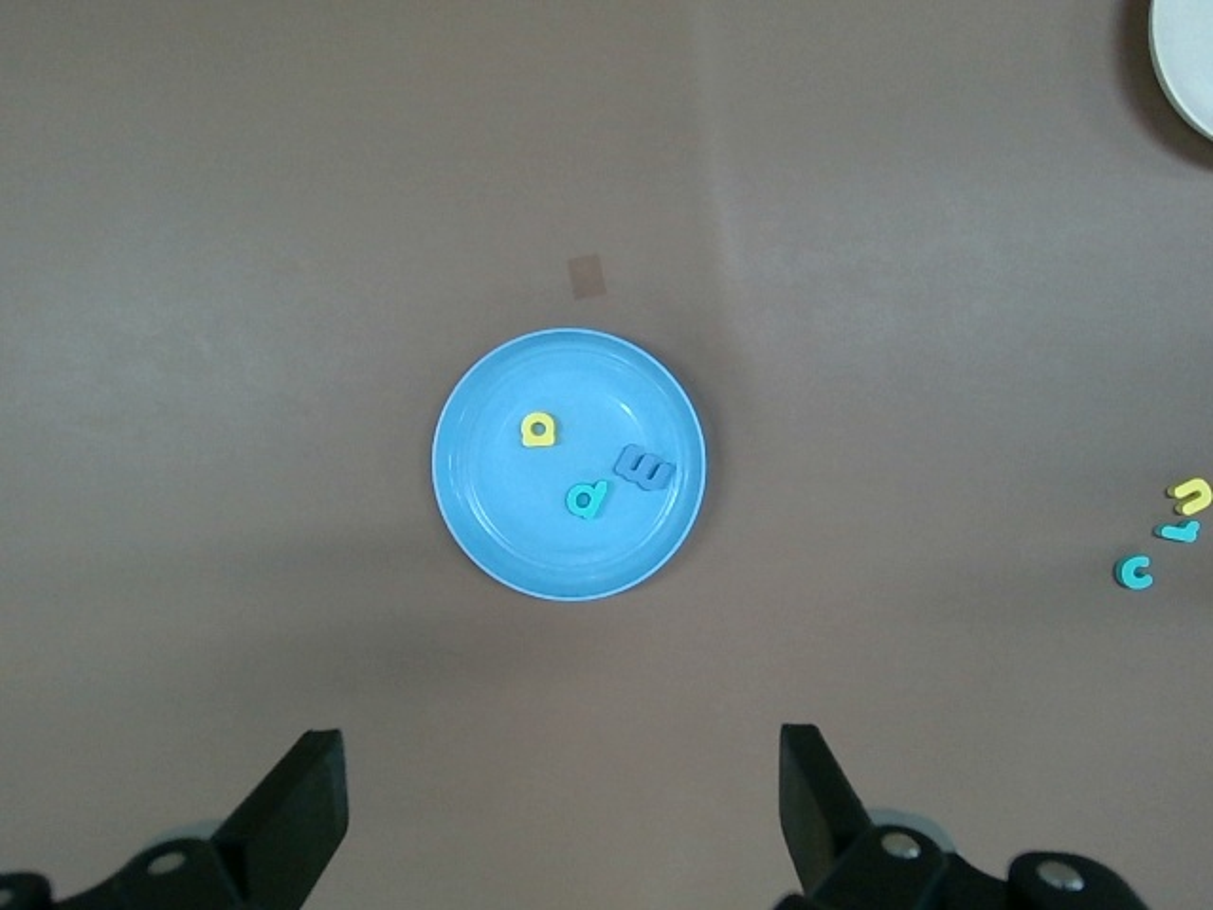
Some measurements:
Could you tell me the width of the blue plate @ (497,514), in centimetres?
19.8 centimetres or so.
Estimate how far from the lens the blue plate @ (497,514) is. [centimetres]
It's 55.4 centimetres away.
